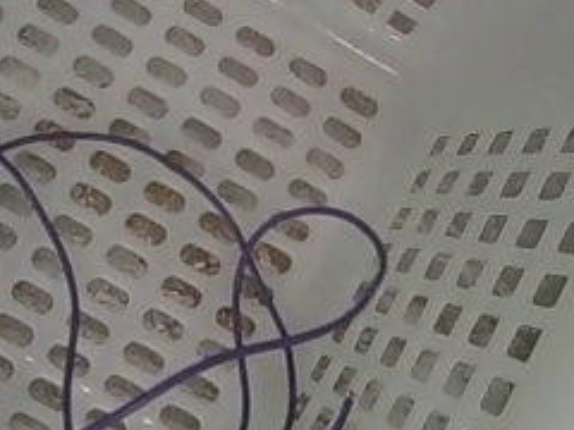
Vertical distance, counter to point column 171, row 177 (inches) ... 0.0
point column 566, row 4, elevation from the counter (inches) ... 2.8
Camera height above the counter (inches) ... 9.5
